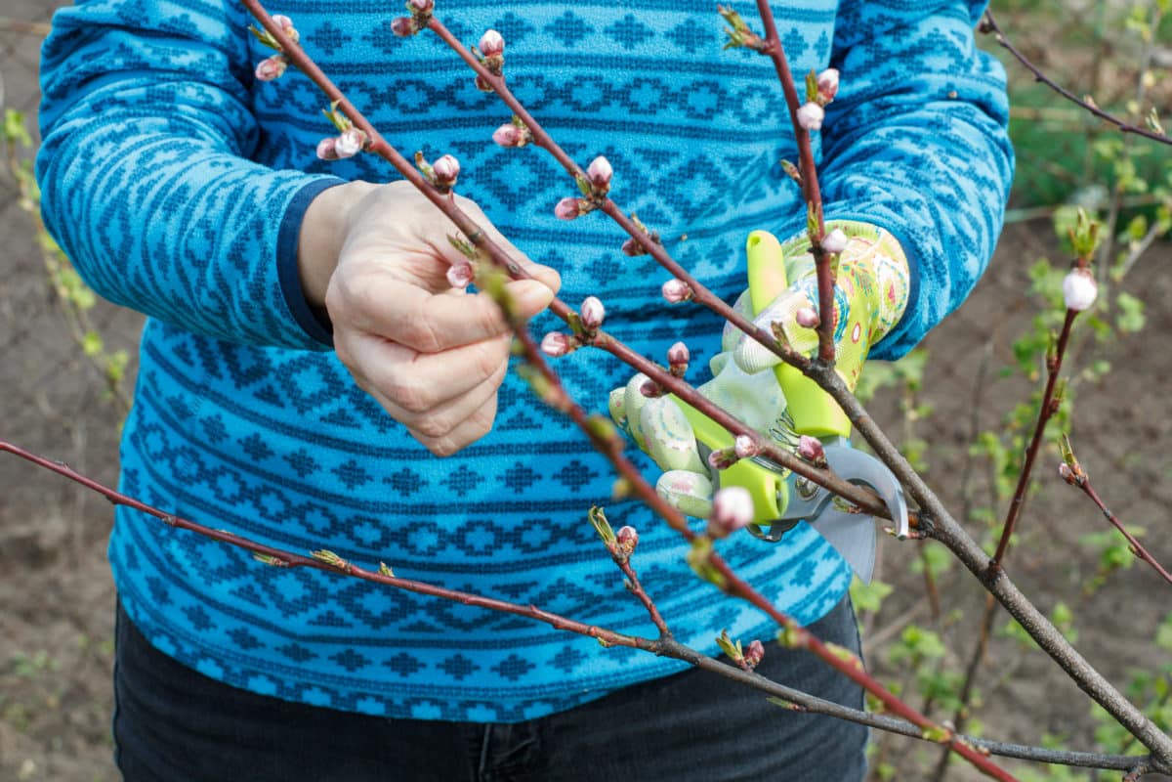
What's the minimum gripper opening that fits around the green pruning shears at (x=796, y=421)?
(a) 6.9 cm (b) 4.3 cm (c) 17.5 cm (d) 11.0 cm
(a)
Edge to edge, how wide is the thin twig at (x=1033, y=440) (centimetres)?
0.4 cm
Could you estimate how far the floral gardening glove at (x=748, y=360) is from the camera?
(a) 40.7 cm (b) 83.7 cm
(b)
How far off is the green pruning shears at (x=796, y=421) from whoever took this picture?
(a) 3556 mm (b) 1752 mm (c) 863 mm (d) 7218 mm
(c)
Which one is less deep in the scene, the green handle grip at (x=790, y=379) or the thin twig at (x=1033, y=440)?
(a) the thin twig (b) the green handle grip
(a)
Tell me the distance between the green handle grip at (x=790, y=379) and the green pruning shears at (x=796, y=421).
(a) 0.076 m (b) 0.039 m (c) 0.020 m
(c)
